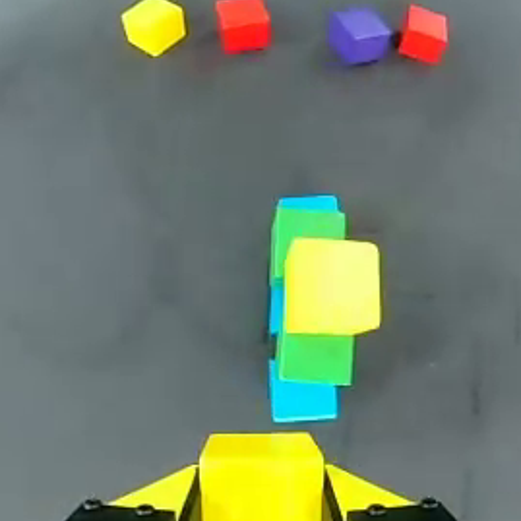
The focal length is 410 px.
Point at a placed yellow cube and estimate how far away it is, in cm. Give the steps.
Pixel: (330, 274)
Edges: (285, 286), (378, 286)
Size in pixels = 378 − 285 = 93 px
True size ≈ 3.2 cm
Distance from the camera = focal length × true size ÷ size in pixels = 410 × 3.2 ÷ 93 = 14.1 cm
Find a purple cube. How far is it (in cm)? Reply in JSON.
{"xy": [361, 37], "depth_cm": 21.4}
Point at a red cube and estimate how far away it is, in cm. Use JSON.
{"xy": [245, 22], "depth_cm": 21.2}
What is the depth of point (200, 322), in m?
0.22
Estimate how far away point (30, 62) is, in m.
0.23
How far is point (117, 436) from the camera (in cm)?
21.1
